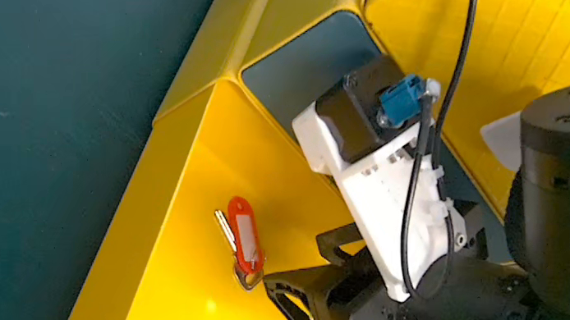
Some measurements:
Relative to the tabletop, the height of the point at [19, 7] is 0 millimeters.
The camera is 254 millimeters above the tabletop.
